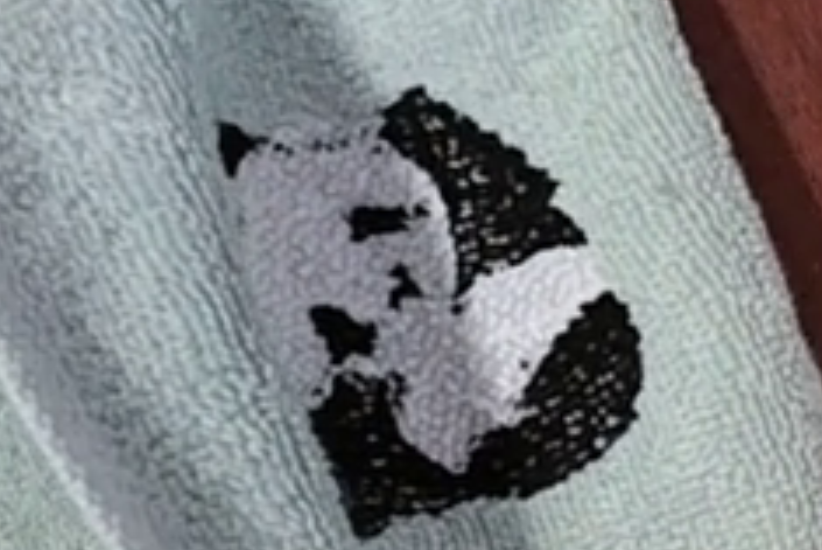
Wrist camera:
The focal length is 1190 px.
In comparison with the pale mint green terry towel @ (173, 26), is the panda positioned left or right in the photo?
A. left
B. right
B. right

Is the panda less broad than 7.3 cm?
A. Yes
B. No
A. Yes

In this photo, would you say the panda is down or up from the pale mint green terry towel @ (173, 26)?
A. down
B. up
A. down

